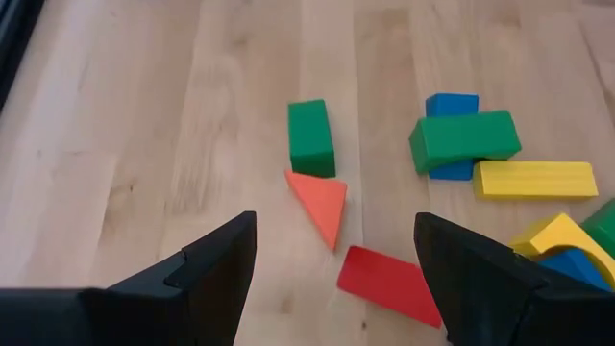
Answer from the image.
I need to know whether the red block at pixel column 379, row 278 is less than 200 millimetres from the hand's fingertips.
[a] No [b] Yes

[b] Yes

what's the in-plane offset to the blue block at pixel column 445, row 105 from the tool tip's line
[a] right by 83 millimetres and up by 28 millimetres [b] left by 83 millimetres and down by 28 millimetres [c] right by 83 millimetres and down by 28 millimetres [d] left by 83 millimetres and up by 28 millimetres

[a] right by 83 millimetres and up by 28 millimetres

What forward distance along the gripper's pointing direction separates the fingertips from the blue block at pixel column 445, row 105?
[a] 123 millimetres [b] 223 millimetres

[a] 123 millimetres

